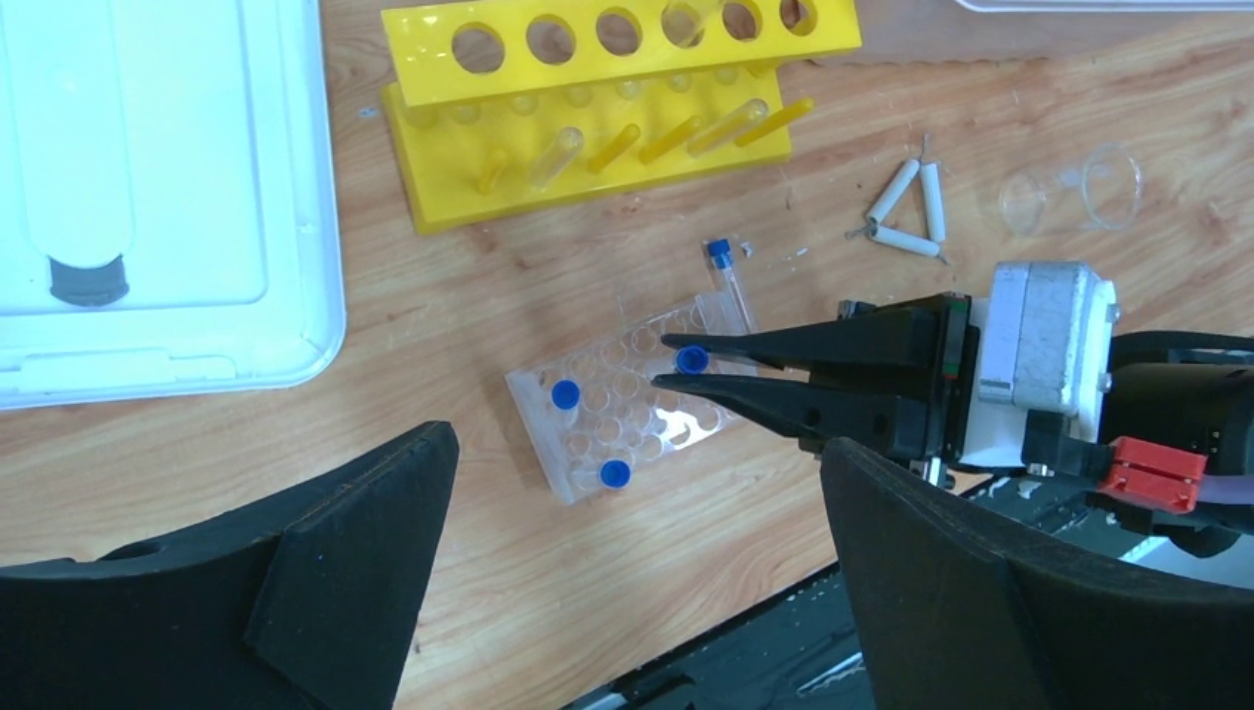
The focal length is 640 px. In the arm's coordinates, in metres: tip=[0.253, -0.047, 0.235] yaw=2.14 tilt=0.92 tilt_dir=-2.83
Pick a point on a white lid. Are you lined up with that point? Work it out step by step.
White lid: at (167, 185)
Where the gripper would land, going straight down: (512, 395)
Error right in the image: about -0.167 m
Error up in the image: about 0.100 m
Image right, in the arm's axes = (cos(yaw), sin(yaw)) = (cos(2.14), sin(2.14)) = (-0.539, 0.842)
Image up, in the arm's axes = (-sin(yaw), cos(yaw)) = (-0.842, -0.539)
Move = error right * image right + error up * image up = -0.167 * (-0.539, 0.842) + 0.100 * (-0.842, -0.539) = (0.006, -0.195) m
New position = tip + move = (0.253, -0.047) + (0.006, -0.195) = (0.259, -0.242) m
Distance to move = sqrt(0.006^2 + (-0.195)^2) = 0.195 m
Lined up (within 0.02 m)? 0.195 >= 0.02, so no
